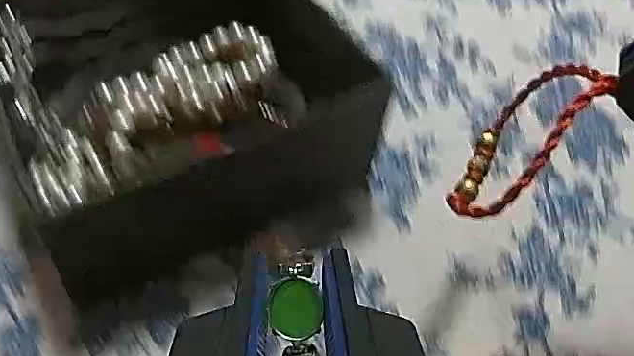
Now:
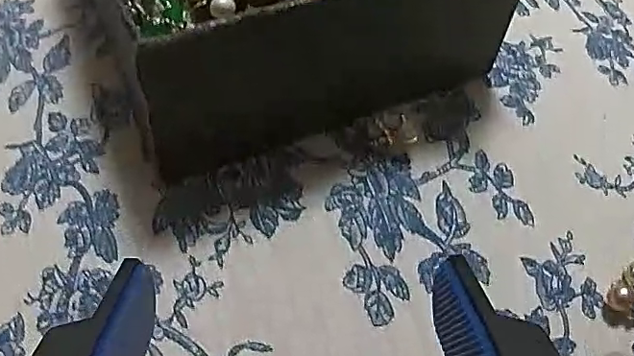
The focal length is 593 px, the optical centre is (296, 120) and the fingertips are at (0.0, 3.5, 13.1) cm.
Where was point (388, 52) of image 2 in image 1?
[266, 183]
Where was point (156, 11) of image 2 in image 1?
[58, 162]
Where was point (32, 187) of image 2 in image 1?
out of view
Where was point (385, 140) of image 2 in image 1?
[266, 255]
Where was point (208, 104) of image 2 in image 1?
[106, 247]
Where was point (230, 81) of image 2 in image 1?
[123, 227]
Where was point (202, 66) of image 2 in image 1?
[92, 229]
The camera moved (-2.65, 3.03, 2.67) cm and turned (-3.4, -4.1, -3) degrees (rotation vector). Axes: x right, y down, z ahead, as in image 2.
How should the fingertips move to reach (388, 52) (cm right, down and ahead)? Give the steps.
In image 1: (266, 183)
Lens distortion: small
Without the rotation = (266, 183) rotated by (3.4, 4.1, 3) degrees = (306, 147)
Disparity in y = 147 − 52 = 95 px
Pixels from centre = 147 − 120 = 27 px
Depth = (focal length × move down − pixels from centre × move ahead) ÷ disparity = (593 × 3.03 − 27 × 2.67) ÷ 95 = (1796.79 − 72.09) ÷ 95 = 1724.7 ÷ 95 = 18.2 cm
Right of the camera = (x − centre x) × depth ÷ focal length = (388 − 296) × 18.2 ÷ 593 = 2.8 cm
Down from the camera = (y − centre y) × depth ÷ focal length = (52 − 120) × 18.2 ÷ 593 = -2.1 cm
Offset = (right, down, depth) − fingertips = (2.8, -2.1, 18.2) − (0.0, 3.5, 13.1) = (2.8, -5.6, 5.1) cm
Is that point where the fingertips would close? no
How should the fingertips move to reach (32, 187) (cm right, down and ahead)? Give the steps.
In image 1: out of view, so can't triangulate
Depth by eye ≈ 16.8 cm
Right of the camera ≈ -8.1 cm
Down from the camera ≈ 2.0 cm
Offset = (right, down, depth) − fingertips = (-8.1, 2.0, 16.8) − (0.0, 3.5, 13.1) = (-8.1, -1.5, 3.7) cm
Is that point where the fingertips would close? no
